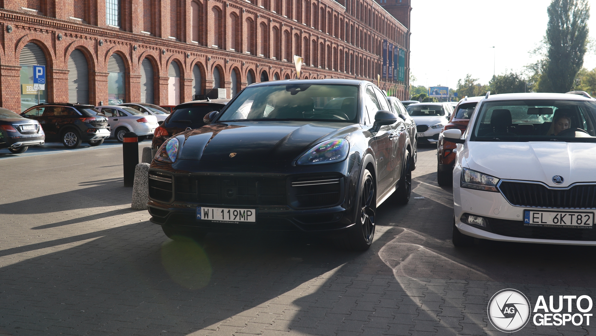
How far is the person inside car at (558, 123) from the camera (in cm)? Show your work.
Edges: (565, 109), (556, 135)
Actual size ≈ 31.0 cm
Size in pixels = √((565 − 556)² + (135 − 109)²) = 28 px
Focal length ≈ 550 px
Distance from the camera = focal length × actual size ÷ size in pixels = 550 × 31.0 ÷ 28 = 608.9 cm
